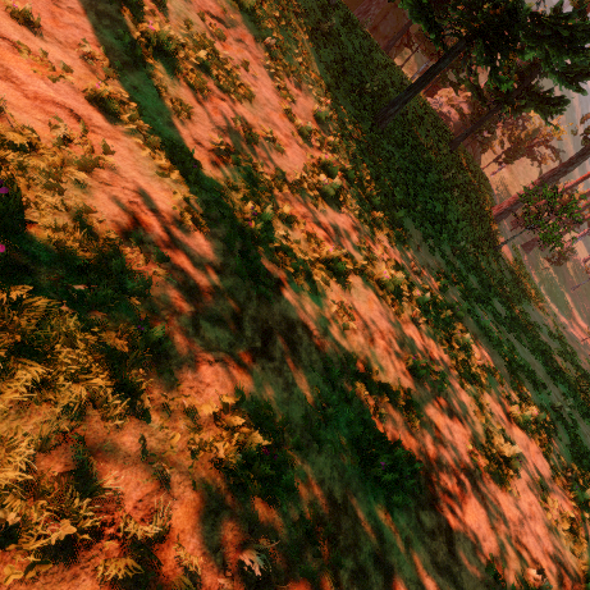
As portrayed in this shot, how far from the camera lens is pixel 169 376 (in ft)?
13.1

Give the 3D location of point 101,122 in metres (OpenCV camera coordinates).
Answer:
(-2.64, -2.39, 5.99)

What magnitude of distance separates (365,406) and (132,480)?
4.10 meters

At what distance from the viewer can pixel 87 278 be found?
397 cm

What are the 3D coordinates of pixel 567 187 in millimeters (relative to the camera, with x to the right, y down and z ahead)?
(28687, -11286, 40597)

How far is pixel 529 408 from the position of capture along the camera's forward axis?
12.1 metres

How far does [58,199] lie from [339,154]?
1059cm

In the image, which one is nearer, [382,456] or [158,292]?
[158,292]

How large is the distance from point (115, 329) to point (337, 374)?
3447 mm

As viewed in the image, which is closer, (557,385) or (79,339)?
(79,339)

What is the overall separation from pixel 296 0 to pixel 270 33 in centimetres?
345

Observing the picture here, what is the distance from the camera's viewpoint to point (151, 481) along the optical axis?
3239mm

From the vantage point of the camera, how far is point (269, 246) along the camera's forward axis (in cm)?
746

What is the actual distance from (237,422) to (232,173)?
5.46 meters

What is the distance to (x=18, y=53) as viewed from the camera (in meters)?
5.60

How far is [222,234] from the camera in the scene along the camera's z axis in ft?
21.2

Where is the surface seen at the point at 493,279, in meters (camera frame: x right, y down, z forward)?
(11.22, -0.86, 22.10)

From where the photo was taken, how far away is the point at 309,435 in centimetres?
502

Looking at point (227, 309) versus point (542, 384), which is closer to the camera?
point (227, 309)

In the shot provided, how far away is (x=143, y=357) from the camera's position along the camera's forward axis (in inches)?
154

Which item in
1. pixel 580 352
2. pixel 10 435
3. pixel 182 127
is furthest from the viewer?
pixel 580 352

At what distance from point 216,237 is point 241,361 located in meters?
2.21

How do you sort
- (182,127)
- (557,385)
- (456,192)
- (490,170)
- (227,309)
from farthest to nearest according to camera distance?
(490,170), (456,192), (557,385), (182,127), (227,309)
